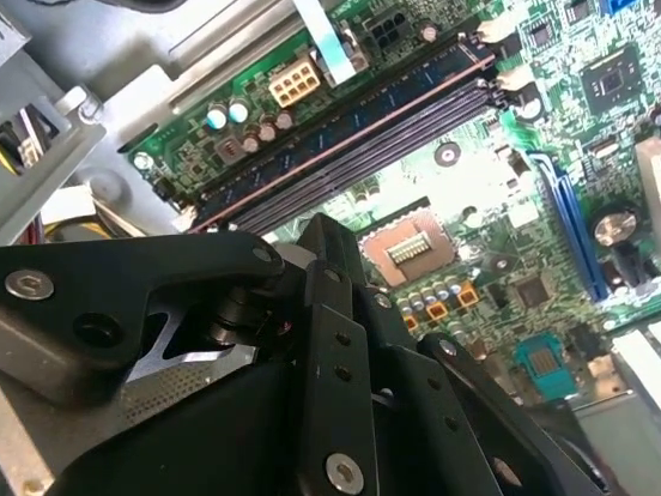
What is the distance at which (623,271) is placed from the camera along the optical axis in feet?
0.848

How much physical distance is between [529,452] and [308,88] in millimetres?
148

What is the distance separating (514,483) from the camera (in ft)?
0.293

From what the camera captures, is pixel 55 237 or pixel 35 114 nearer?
pixel 35 114

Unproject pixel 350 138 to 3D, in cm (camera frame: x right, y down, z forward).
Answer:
(0.7, -4.1, 17.6)

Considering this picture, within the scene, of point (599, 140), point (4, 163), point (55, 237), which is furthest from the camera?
point (55, 237)

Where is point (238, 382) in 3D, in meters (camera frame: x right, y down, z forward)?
(-0.015, 0.022, 0.078)

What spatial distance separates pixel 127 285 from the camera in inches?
3.10

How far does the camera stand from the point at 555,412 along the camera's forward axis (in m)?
0.246

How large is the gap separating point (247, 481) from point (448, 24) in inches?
7.14

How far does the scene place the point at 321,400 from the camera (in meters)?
0.072

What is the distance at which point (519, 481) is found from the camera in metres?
0.090

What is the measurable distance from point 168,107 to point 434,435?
0.185 meters

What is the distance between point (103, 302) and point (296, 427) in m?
0.036

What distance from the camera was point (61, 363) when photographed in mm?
61

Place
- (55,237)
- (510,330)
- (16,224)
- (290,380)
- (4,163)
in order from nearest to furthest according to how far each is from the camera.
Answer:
(290,380)
(16,224)
(4,163)
(55,237)
(510,330)

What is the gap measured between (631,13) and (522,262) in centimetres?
12.4

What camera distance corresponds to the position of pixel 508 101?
19.2cm

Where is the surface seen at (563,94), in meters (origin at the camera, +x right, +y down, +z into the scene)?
(0.100, -0.066, 0.207)

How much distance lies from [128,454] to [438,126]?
0.598 ft

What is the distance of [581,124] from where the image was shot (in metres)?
0.215

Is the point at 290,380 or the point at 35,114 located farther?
the point at 35,114
